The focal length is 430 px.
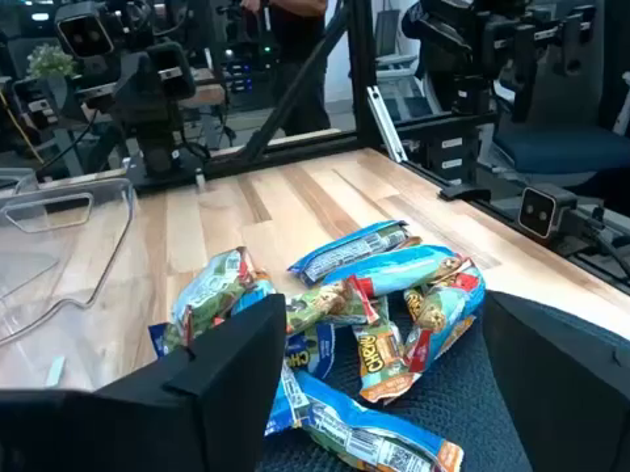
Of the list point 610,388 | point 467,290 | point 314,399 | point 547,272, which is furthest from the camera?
point 547,272

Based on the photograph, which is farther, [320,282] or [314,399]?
[320,282]

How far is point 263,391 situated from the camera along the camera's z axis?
0.283 ft

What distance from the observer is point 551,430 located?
0.073 meters

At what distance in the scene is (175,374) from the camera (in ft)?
0.220

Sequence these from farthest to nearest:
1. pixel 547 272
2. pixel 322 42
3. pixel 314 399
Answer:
pixel 322 42, pixel 547 272, pixel 314 399

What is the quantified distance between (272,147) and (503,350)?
27.86 inches

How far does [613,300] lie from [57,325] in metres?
0.494

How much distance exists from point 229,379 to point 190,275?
402mm

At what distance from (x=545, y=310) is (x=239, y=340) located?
0.330 meters

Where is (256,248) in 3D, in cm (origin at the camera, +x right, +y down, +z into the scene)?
(-6.5, 1.4, 48.8)

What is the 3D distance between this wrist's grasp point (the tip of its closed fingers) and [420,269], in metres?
0.252

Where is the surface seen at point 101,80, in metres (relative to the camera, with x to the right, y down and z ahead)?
(-0.248, -0.182, 0.516)

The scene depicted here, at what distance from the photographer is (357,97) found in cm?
72.5

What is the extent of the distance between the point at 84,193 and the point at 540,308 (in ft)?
2.163

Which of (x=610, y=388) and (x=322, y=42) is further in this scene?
(x=322, y=42)

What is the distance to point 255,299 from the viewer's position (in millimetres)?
328

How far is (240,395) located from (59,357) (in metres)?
0.360

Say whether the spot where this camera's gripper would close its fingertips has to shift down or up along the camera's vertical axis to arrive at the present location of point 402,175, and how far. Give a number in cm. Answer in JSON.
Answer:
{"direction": "up", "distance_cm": 11.2}

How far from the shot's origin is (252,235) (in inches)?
20.48

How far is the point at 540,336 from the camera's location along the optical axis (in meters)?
0.076

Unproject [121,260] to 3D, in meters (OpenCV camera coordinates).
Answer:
(-0.221, 0.028, 0.506)

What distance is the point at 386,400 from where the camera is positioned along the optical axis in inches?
10.68

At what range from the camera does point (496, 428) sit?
25.2 cm

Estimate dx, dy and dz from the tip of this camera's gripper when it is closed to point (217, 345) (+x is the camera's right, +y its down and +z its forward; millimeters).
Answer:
(-36, -1, -31)

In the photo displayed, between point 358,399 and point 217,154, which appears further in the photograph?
point 217,154

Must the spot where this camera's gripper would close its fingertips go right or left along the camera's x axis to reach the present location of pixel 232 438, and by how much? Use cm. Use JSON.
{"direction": "left", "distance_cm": 3.3}
